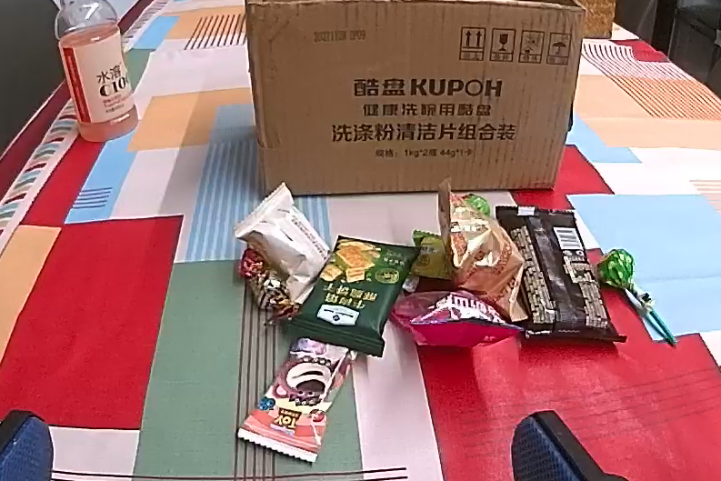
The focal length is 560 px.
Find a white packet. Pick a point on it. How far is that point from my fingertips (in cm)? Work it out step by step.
Where the fingertips would meet: at (281, 402), depth ≈ 13.1 cm
White packet: at (285, 241), depth ≈ 32.9 cm
Forward = object depth − fingertip depth = 32.9 − 13.1 = 19.8 cm
Right of the fingertips ≈ 0.2 cm
Down from the fingertips ≈ -4.4 cm
Straight-line distance = √(forward² + right² + down²) = √(19.8² + 0.2² + (-4.4)²) = 20.3 cm
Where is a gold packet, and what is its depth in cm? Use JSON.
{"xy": [480, 250], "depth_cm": 29.4}
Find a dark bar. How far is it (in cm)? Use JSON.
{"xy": [557, 275], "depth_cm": 31.1}
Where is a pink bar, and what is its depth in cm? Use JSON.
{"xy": [298, 398], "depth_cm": 26.6}
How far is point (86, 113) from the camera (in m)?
0.51
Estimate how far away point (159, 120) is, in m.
0.55
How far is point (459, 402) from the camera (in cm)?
27.0
